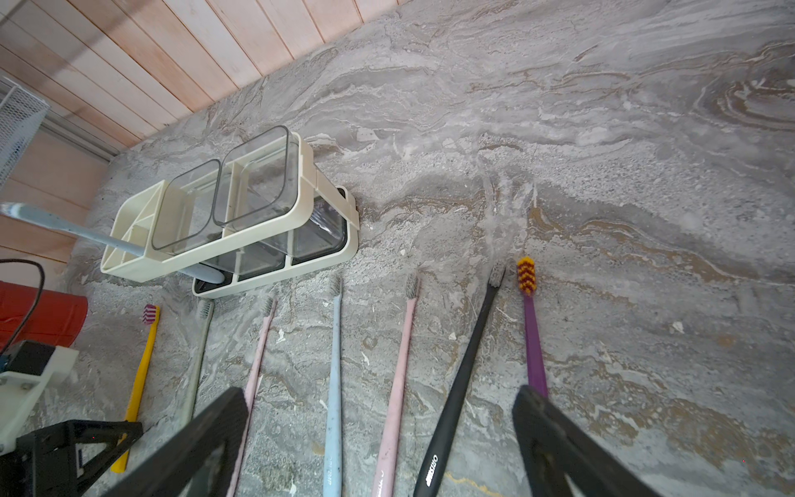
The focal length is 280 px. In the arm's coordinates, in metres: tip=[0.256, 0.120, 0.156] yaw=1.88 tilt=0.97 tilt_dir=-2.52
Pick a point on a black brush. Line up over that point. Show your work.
Black brush: pixel (469, 365)
Spot straight below the gripper: (458, 393)
Offset right in the picture ≈ 0.011 m
Offset up in the picture ≈ 0.018 m
Picture right, in the arm's axes = (cos(yaw), sin(yaw)) = (cos(1.88), sin(1.88)) = (-0.304, 0.953)
Picture up, in the arm's axes = (-sin(yaw), cos(yaw)) = (-0.953, -0.304)
Move = offset right * picture right + offset up * picture up = 0.011 * (-0.304, 0.953) + 0.018 * (-0.953, -0.304) = (-0.020, 0.005) m
New position = tip + move = (0.256, 0.120) + (-0.020, 0.005) = (0.236, 0.125) m
Length of the move = sqrt((-0.020)^2 + 0.005^2) = 0.021 m
Already lined up (within 0.02 m)? 0.021 >= 0.02, so no
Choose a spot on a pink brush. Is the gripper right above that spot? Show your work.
Pink brush: pixel (258, 362)
Spot straight below the gripper: (458, 393)
Offset right in the picture ≈ -0.207 m
Offset up in the picture ≈ 0.024 m
Picture right, in the arm's axes = (cos(yaw), sin(yaw)) = (cos(1.88), sin(1.88)) = (-0.304, 0.953)
Picture up, in the arm's axes = (-sin(yaw), cos(yaw)) = (-0.953, -0.304)
Move = offset right * picture right + offset up * picture up = -0.207 * (-0.304, 0.953) + 0.024 * (-0.953, -0.304) = (0.040, -0.205) m
New position = tip + move = (0.256, 0.120) + (0.040, -0.205) = (0.296, -0.085) m
Length of the move = sqrt(0.040^2 + (-0.205)^2) = 0.209 m
Lined up (within 0.02 m)? 0.209 >= 0.02, so no
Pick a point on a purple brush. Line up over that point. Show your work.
Purple brush: pixel (533, 344)
Spot straight below the gripper: (458, 393)
Offset right in the picture ≈ 0.058 m
Offset up in the picture ≈ 0.031 m
Picture right, in the arm's axes = (cos(yaw), sin(yaw)) = (cos(1.88), sin(1.88)) = (-0.304, 0.953)
Picture up, in the arm's axes = (-sin(yaw), cos(yaw)) = (-0.953, -0.304)
Move = offset right * picture right + offset up * picture up = 0.058 * (-0.304, 0.953) + 0.031 * (-0.953, -0.304) = (-0.047, 0.046) m
New position = tip + move = (0.256, 0.120) + (-0.047, 0.046) = (0.209, 0.166) m
Length of the move = sqrt((-0.047)^2 + 0.046^2) = 0.066 m
Already lined up (within 0.02 m)? 0.066 >= 0.02, so no
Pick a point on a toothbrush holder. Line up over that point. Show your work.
Toothbrush holder: pixel (308, 172)
Spot straight below the gripper: (458, 393)
Offset right in the picture ≈ -0.090 m
Offset up in the picture ≈ 0.155 m
Picture right, in the arm's axes = (cos(yaw), sin(yaw)) = (cos(1.88), sin(1.88)) = (-0.304, 0.953)
Picture up, in the arm's axes = (-sin(yaw), cos(yaw)) = (-0.953, -0.304)
Move = offset right * picture right + offset up * picture up = -0.090 * (-0.304, 0.953) + 0.155 * (-0.953, -0.304) = (-0.120, -0.133) m
New position = tip + move = (0.256, 0.120) + (-0.120, -0.133) = (0.136, -0.013) m
Length of the move = sqrt((-0.120)^2 + (-0.133)^2) = 0.179 m
Already lined up (within 0.02 m)? 0.179 >= 0.02, so no
